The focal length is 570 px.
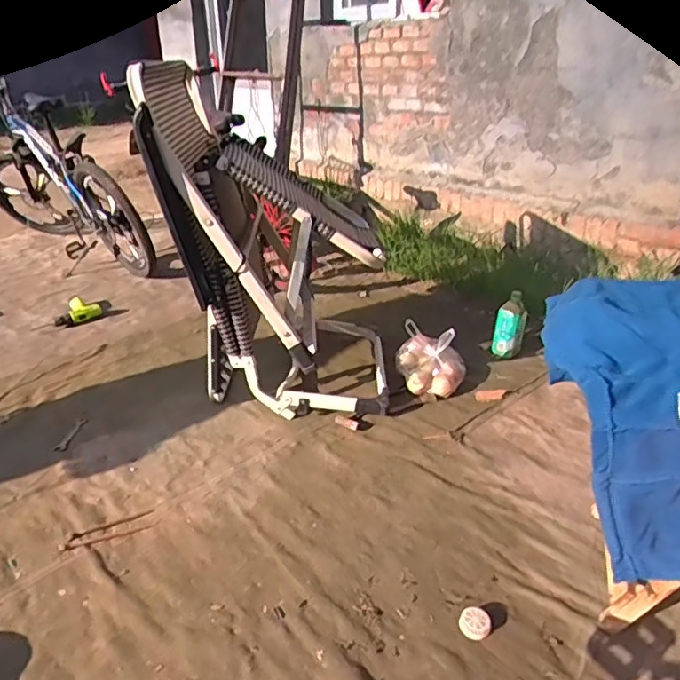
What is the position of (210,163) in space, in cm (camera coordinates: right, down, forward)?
(-28.5, -38.9, 126.5)

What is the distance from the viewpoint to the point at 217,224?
1274mm

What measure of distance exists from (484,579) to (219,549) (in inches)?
20.35

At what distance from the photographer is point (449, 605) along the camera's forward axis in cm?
103.3

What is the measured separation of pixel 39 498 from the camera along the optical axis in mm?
1275

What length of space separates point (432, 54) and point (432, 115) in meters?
0.254

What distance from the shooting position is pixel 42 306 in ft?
7.229

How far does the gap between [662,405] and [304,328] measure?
3.939 ft

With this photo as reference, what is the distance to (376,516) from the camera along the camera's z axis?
122.8cm

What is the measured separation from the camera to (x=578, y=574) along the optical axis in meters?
1.085

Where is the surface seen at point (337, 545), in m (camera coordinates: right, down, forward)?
(-0.005, 0.419, 1.168)

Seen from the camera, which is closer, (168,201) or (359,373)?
(168,201)

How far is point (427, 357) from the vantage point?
1684 mm

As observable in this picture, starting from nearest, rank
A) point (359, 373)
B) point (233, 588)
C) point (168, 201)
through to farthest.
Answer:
point (233, 588), point (168, 201), point (359, 373)

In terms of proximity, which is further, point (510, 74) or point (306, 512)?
point (510, 74)

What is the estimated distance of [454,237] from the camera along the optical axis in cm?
282.6

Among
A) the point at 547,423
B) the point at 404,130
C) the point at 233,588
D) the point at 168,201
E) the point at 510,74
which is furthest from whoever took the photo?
the point at 404,130

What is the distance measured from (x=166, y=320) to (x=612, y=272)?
1.702 metres

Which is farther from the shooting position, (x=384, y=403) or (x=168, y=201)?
(x=384, y=403)

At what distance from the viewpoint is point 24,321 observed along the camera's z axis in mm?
2083

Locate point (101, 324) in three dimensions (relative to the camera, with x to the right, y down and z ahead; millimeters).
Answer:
(-871, -57, 2092)

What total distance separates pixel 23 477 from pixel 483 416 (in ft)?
3.763

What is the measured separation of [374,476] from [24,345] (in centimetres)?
131.7
